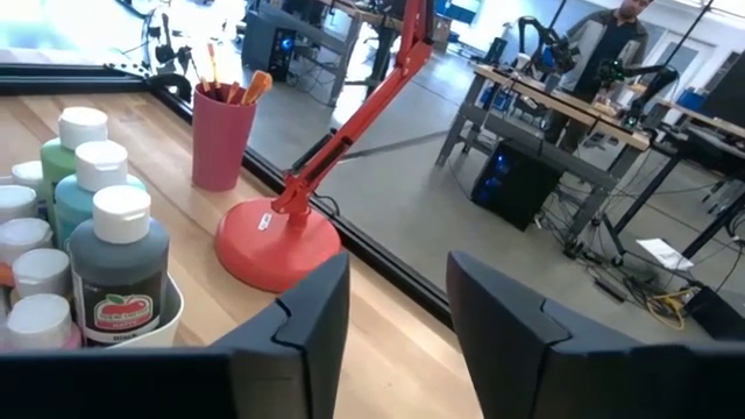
Which half of the photo would a careless crop have to discard to lose the white cap located at x=122, y=199, left or right? left
A robot must accept the correct claim about distance to the camera. Which does it accept: the red cup is nearer or the white cap located at x=122, y=199 is nearer? the white cap is nearer
If the red cup gets picked up only if it is not farther from the camera than the white cap located at x=122, y=199, does the red cup get picked up? no
